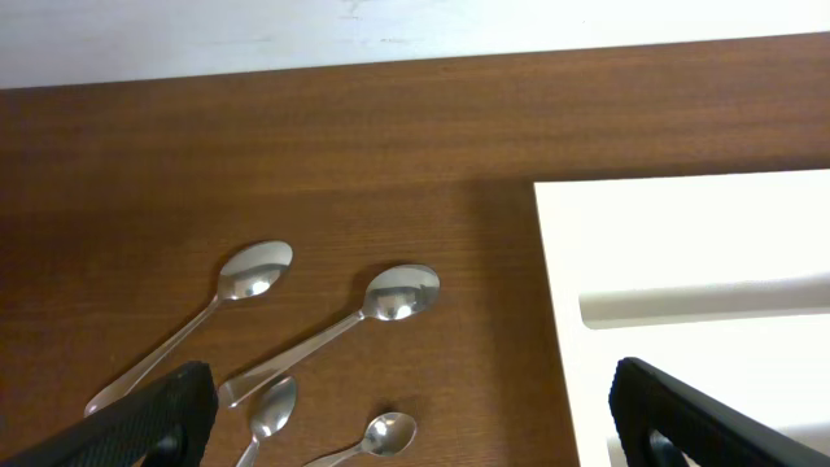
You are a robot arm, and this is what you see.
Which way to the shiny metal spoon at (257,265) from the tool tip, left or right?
left
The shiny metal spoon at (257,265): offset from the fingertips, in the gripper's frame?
left 13.0 cm; down 10.2 cm; forward 22.7 cm
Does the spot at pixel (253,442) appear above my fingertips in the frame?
no
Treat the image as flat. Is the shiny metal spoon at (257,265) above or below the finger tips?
above
